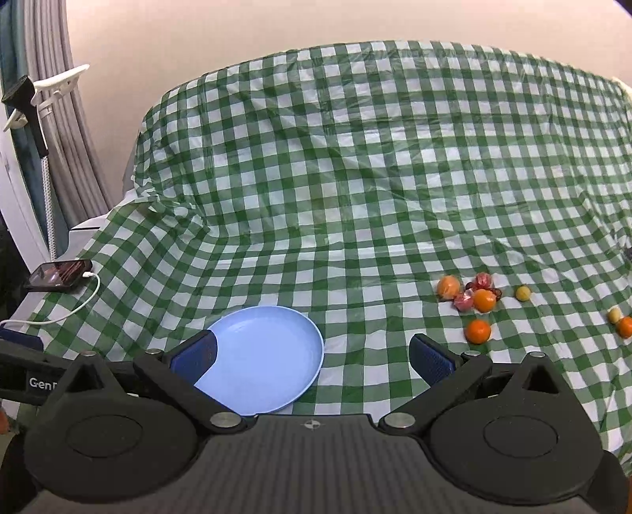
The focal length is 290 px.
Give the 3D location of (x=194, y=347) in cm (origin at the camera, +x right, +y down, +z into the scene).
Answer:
(-4.8, 3.3, 10.7)

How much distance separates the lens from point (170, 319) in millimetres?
494

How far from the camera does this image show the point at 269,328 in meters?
0.46

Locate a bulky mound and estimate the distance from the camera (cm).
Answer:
[375, 138], 62.0 cm

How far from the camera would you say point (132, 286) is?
1.555ft

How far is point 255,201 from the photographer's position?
678mm

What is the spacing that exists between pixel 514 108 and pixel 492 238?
37.0cm

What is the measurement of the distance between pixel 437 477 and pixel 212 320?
502 mm

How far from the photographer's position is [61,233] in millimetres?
695

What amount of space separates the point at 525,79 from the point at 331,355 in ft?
2.72

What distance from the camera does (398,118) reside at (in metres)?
0.60

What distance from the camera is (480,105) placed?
1.853ft

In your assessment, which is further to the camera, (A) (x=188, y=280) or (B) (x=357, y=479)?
(A) (x=188, y=280)

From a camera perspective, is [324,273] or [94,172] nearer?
[324,273]

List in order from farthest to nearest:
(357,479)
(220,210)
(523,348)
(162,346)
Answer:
(220,210) > (162,346) > (523,348) > (357,479)

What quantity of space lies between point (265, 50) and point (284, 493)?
0.90 metres

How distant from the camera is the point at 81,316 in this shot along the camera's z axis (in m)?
0.35

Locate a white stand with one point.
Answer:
(61, 80)

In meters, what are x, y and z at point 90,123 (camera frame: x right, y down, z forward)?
(-0.860, -0.538, 0.793)
